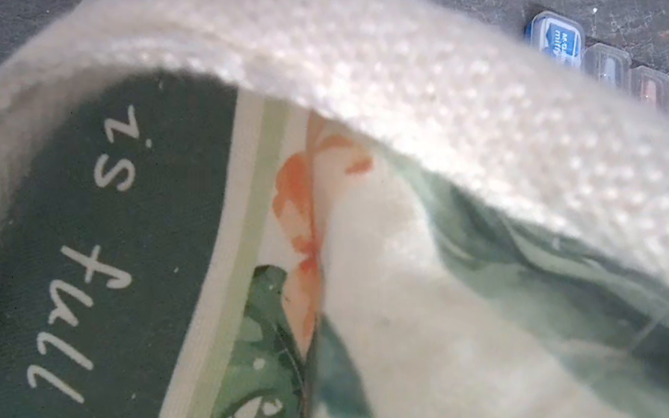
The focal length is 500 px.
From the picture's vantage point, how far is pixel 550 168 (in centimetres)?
5.7

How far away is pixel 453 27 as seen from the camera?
0.060m

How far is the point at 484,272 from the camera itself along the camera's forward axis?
6.7 cm

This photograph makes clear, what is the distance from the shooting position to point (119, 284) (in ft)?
0.355

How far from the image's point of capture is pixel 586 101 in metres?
0.057

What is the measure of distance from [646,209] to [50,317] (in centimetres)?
11.6

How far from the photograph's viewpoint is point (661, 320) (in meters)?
0.062

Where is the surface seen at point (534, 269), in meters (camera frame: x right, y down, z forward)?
(0.025, 0.008, 0.066)

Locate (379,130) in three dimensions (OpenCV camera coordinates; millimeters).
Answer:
(5, -8, 61)

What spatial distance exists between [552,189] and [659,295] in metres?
0.018

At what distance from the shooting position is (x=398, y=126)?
0.196 feet

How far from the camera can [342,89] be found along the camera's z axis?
6.0cm

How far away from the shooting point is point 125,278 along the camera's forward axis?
0.354ft

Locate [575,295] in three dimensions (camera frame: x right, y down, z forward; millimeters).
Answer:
(30, 11, 64)
